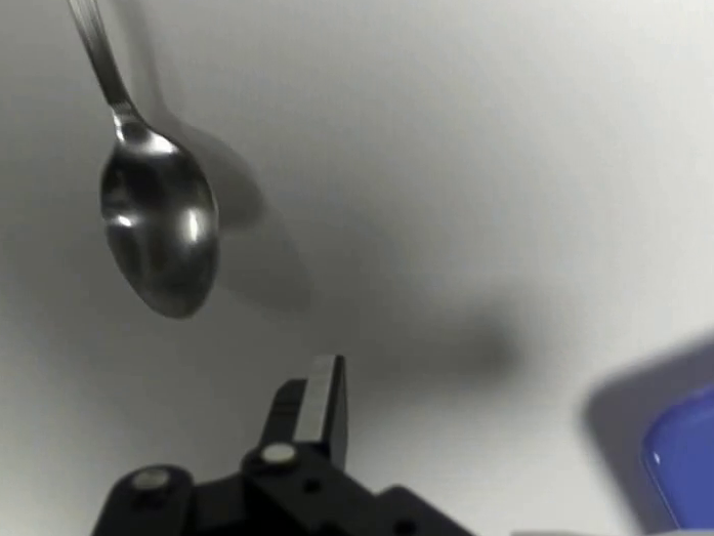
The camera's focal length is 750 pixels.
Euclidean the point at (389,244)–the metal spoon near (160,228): 79 millimeters
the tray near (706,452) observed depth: 237 millimeters
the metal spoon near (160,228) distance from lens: 262 millimeters
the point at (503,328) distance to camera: 280 millimeters
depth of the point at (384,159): 260 millimeters
